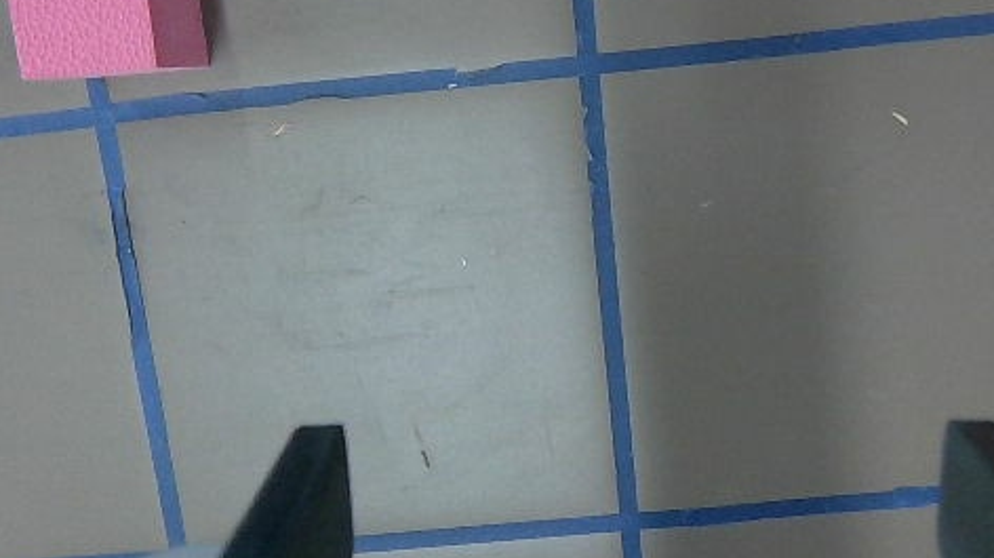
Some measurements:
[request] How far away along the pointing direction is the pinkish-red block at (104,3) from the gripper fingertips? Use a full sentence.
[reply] Along the tool axis, the pinkish-red block at (104,3) sits beyond the tool tip by 26.8 cm.
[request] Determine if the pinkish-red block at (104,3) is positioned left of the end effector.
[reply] Yes
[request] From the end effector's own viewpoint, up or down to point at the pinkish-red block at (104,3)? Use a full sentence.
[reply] For the fingers to point right at the pinkish-red block at (104,3), the wrist-cam view says move up.
